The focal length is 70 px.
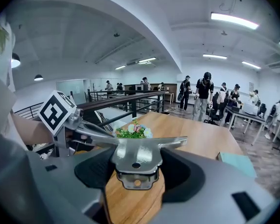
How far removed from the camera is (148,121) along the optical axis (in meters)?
0.744

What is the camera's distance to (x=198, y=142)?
0.415 meters

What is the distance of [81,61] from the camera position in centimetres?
397.3

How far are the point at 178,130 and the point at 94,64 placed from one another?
279.61 inches

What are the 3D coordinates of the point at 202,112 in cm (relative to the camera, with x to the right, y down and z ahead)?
(202.4, 1.5, 199.8)

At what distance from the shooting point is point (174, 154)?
0.209ft

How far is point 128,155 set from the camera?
0.254 feet

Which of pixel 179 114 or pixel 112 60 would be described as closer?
pixel 179 114

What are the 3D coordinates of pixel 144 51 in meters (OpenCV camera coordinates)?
(0.292, -3.690, 3.730)

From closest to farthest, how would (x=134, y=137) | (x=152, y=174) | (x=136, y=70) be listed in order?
1. (x=152, y=174)
2. (x=134, y=137)
3. (x=136, y=70)

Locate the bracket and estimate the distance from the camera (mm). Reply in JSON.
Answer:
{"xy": [137, 154], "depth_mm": 80}

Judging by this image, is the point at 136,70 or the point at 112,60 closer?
the point at 112,60

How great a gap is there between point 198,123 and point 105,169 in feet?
3.001

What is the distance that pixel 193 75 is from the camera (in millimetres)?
3866

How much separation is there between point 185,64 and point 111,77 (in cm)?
578.2

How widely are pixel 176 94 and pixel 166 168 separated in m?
5.776

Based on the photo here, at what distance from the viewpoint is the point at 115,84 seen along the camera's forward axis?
5.960 meters

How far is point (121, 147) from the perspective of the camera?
89 mm
